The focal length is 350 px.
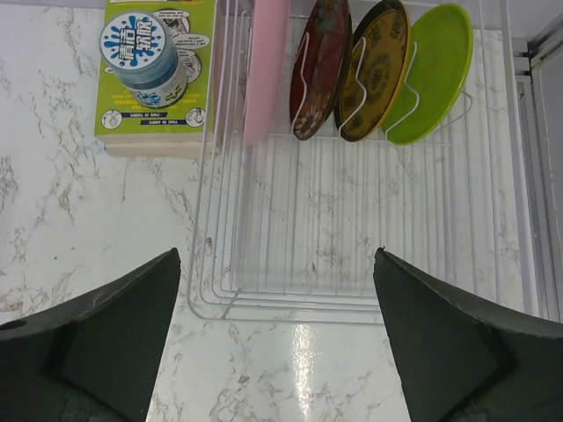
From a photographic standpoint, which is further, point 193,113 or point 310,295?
point 310,295

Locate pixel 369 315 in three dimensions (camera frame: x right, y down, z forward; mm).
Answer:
(106, 123, 409)

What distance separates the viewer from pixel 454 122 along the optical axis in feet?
1.50

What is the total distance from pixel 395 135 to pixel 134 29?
11.73 inches

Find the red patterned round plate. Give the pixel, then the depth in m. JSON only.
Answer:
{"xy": [318, 66], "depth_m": 0.370}

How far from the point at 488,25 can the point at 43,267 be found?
2.193ft

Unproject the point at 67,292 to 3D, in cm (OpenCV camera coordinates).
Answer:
(-25.1, 9.5, 40.2)

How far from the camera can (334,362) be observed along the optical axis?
397mm

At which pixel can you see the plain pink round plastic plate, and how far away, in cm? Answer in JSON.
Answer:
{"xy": [268, 70], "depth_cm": 28.7}

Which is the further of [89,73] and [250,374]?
[89,73]

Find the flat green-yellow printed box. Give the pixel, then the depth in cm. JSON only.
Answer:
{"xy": [120, 99], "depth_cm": 37.5}

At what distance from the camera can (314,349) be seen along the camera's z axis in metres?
0.40

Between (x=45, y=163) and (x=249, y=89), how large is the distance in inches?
12.03

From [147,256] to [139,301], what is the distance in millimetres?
328

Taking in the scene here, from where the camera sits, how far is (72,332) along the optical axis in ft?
0.24

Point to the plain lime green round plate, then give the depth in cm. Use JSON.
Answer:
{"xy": [433, 70], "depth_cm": 36.5}

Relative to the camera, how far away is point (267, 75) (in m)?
0.29

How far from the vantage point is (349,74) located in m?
0.44

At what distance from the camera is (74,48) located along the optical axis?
18.15 inches

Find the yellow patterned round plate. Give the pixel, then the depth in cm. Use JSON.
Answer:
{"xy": [376, 66], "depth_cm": 38.8}

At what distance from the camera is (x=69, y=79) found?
0.45m

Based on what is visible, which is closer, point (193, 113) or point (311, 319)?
point (193, 113)
